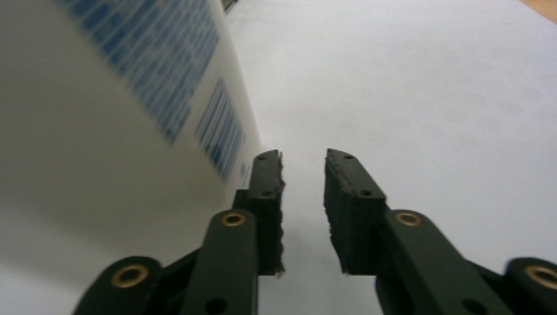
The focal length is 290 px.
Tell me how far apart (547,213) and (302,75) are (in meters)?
0.149

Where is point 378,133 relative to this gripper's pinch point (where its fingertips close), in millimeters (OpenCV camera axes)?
(49, -20, 50)

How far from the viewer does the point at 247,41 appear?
0.226 metres

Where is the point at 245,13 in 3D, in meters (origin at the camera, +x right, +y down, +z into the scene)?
(-0.029, -0.126, 0.250)

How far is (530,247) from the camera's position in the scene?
0.396ft

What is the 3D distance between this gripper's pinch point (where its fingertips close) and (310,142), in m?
0.055

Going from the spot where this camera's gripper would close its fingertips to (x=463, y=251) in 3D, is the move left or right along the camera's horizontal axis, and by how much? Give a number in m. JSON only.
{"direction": "right", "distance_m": 0.071}

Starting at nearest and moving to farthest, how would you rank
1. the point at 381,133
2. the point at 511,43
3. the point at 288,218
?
the point at 288,218 → the point at 381,133 → the point at 511,43

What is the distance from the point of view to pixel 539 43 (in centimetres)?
18.7

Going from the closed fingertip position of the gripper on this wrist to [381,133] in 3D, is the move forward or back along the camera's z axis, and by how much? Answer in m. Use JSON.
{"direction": "forward", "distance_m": 0.050}

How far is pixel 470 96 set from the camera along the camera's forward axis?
17.0cm

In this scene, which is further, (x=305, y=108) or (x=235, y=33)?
(x=235, y=33)

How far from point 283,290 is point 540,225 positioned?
0.117 m

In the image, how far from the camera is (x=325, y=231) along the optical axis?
13.4 cm

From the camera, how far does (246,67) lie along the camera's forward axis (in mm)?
208

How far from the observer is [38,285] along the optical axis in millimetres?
136

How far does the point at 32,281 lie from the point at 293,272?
12.7 cm

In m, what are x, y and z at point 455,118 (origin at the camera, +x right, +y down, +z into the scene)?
(0.101, -0.022, 0.162)

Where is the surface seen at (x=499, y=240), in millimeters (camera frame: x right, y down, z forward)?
(97, 37, 123)

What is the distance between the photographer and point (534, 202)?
13.1 centimetres

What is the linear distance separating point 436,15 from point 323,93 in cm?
12.0

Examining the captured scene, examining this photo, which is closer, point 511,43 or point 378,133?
point 378,133

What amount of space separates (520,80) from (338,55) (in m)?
0.112

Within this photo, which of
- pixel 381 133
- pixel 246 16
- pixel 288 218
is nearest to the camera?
pixel 288 218

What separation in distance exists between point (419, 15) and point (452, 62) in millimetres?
58

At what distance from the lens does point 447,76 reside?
18.0 centimetres

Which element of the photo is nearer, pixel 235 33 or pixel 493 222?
pixel 493 222
